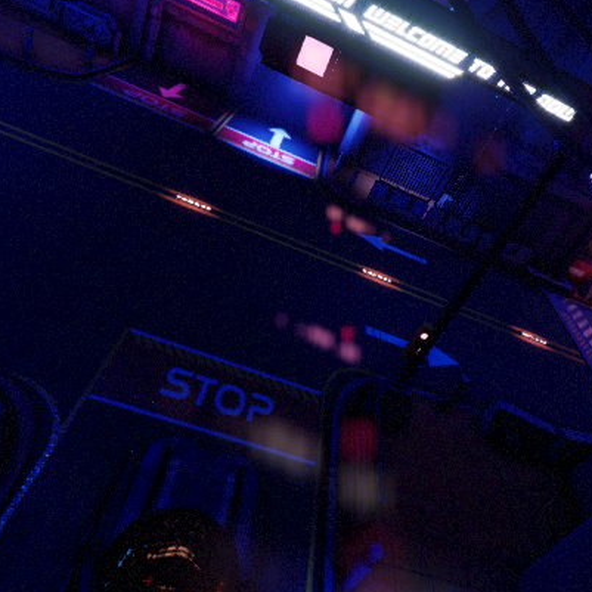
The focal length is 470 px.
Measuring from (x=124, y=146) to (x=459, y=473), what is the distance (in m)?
13.8

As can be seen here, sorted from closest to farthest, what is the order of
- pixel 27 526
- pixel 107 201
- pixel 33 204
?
pixel 27 526
pixel 33 204
pixel 107 201

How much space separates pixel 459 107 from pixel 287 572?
20.2m

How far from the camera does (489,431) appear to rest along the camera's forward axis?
10.7 meters

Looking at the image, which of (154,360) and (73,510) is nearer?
(73,510)

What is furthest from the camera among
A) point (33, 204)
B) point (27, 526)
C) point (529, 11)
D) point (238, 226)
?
point (529, 11)

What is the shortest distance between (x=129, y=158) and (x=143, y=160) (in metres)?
0.47

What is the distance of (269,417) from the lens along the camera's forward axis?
9.42 metres

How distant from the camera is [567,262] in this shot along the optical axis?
21125 mm

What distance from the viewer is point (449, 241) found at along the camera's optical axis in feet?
65.2

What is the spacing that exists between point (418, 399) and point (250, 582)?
249 inches

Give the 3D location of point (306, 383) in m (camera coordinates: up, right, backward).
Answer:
(-1.88, 0.28, -10.48)

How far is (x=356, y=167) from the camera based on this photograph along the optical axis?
22812mm

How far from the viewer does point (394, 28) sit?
616cm

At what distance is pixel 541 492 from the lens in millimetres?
10162

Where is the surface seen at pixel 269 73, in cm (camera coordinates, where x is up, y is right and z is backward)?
(1121, -124, -2336)

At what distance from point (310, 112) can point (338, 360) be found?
16.9 meters

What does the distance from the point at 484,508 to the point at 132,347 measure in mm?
7625

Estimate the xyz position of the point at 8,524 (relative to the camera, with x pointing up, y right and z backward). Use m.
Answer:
(-2.92, -3.65, -6.63)

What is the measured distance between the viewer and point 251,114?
2357cm

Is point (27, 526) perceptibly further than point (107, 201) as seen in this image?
No

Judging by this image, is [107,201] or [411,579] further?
[107,201]

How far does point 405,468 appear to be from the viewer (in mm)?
9346
